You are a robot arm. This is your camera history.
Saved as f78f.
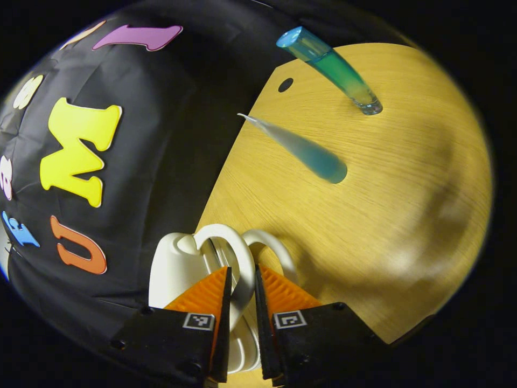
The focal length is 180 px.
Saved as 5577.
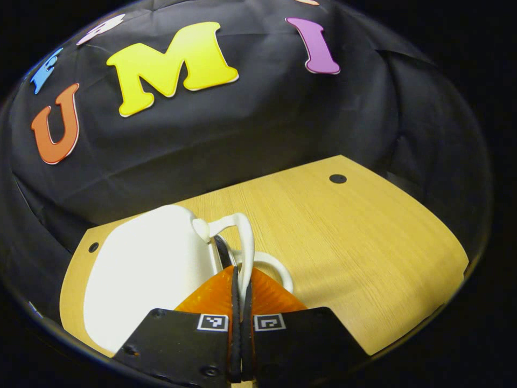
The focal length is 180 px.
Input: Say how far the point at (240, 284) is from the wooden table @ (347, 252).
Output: I get 10.5 inches.
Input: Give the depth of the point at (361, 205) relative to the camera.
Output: It's roughly 15.2 inches from the lens.
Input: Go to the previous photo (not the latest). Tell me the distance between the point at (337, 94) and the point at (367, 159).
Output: Just about 6.4 inches.
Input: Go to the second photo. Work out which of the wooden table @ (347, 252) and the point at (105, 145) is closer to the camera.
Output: The wooden table @ (347, 252), by the look of it.
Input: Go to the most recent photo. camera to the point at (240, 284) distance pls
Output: 4.3 inches from the camera.
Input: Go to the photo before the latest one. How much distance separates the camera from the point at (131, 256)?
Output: The depth is 18.2 inches.
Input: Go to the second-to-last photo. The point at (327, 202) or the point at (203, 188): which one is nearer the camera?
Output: That would be the point at (327, 202).
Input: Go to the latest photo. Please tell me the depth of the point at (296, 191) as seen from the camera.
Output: Close to 18.8 inches.
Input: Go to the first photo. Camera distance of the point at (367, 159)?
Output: Estimated at 6.8 inches.
